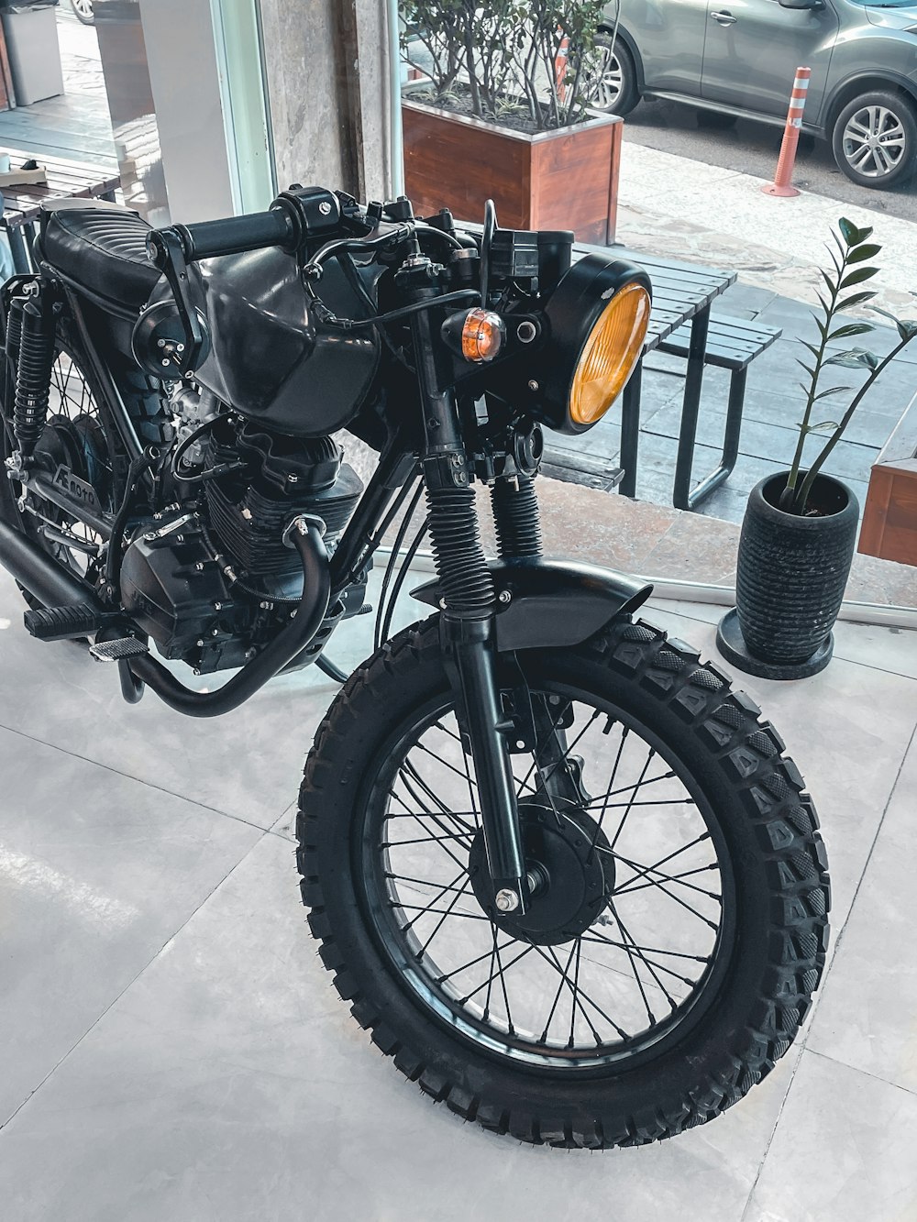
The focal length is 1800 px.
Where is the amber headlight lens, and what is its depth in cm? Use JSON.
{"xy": [589, 342], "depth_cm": 183.6}
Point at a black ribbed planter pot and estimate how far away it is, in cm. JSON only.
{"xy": [790, 579], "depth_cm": 279.9}
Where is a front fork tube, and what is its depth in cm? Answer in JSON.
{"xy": [469, 617], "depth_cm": 195.4}
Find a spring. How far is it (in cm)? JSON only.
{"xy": [33, 377], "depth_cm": 250.1}
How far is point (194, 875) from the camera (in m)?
2.50
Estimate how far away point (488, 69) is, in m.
2.68
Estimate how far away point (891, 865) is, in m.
2.51
